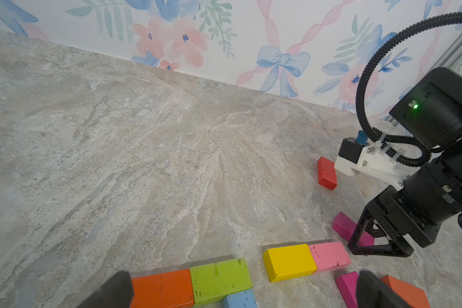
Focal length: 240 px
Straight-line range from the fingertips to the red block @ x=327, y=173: 0.344 m.
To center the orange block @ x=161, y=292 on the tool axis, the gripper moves 0.071 m left and 0.105 m down.
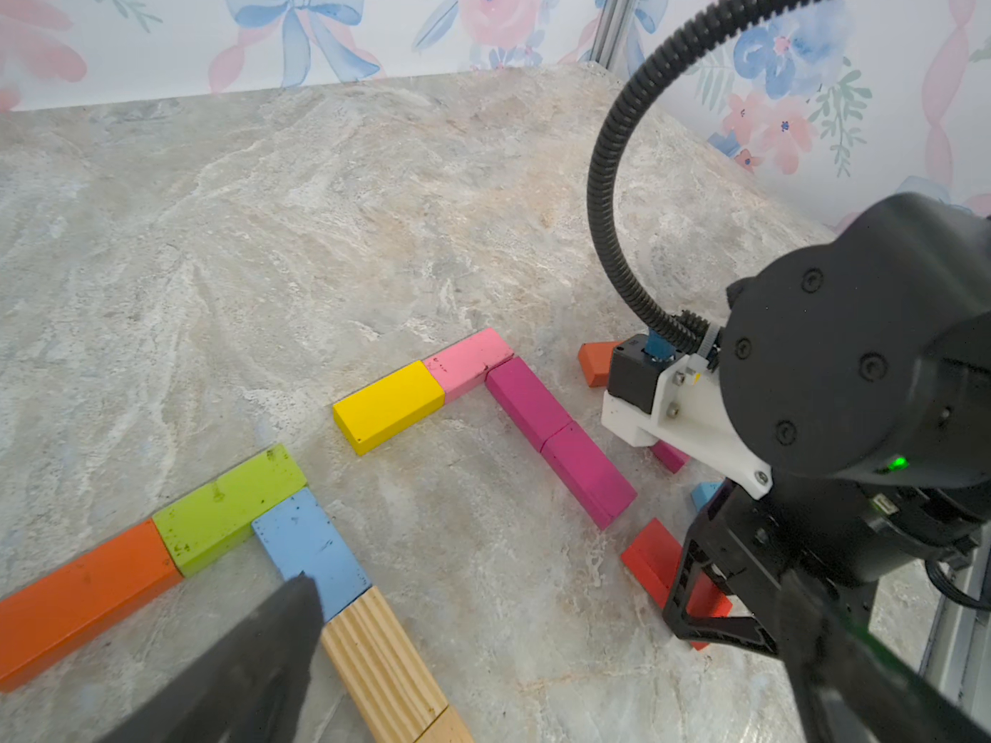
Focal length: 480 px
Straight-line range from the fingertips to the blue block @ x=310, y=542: 0.181 m.
